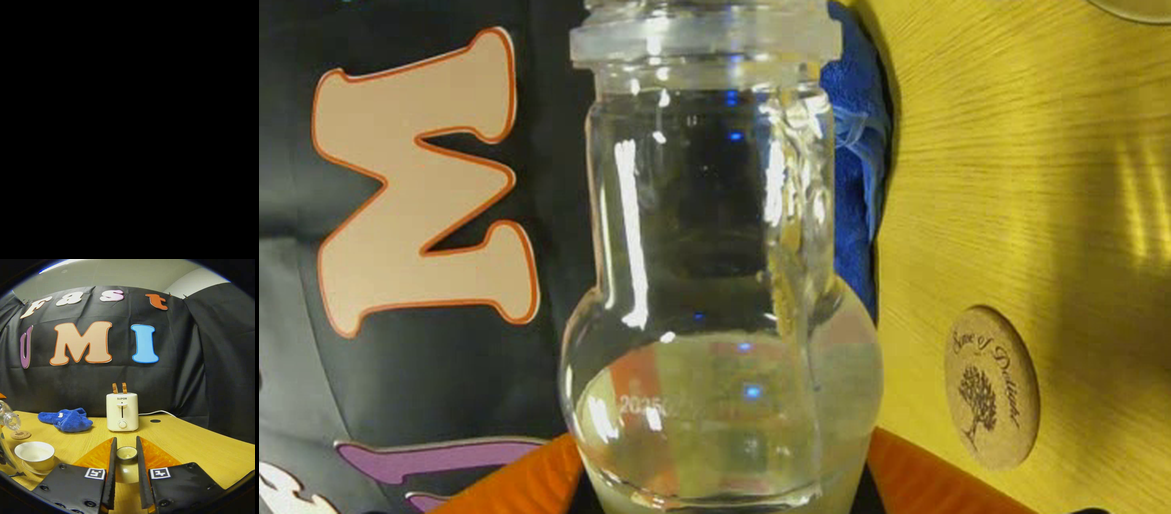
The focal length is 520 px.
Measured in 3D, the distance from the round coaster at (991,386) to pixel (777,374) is 8 in.
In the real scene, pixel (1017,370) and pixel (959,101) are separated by 6 in, point to point.
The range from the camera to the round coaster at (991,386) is 8 in.
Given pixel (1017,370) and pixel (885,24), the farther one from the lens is pixel (885,24).
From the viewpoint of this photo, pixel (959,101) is 8 in away.
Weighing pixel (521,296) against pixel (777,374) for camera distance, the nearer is pixel (777,374).
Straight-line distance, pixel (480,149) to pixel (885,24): 17 in.
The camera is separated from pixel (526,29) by 19 in.
